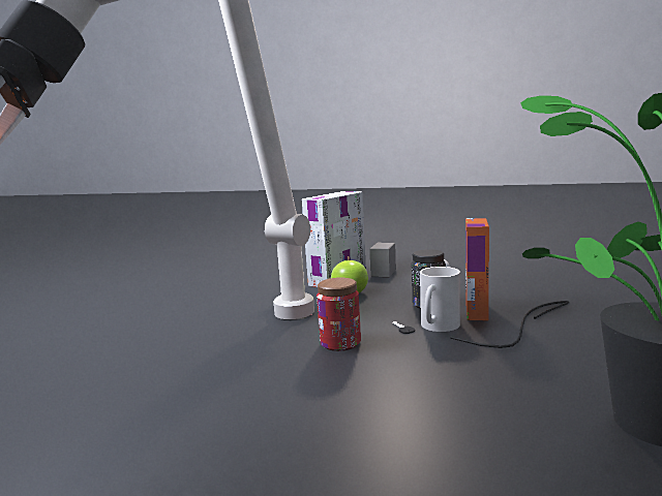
### Estimate the camera's range to the jar located at (338, 314). [mm] Roughly is fine. Spell it out.
seven hundred eighty-eight millimetres

### Range to the mug located at (440, 299)? [mm] Roughly is fine. Spell it out.
eight hundred forty-three millimetres

### What distance is the surface at (353, 219) from the camera at? [mm] Roughly is fine. Spell it out.
one thousand two hundred twelve millimetres

### Which of the two, the surface at (577, 237) or the block located at (383, 259), is further from the camera?
the surface at (577, 237)

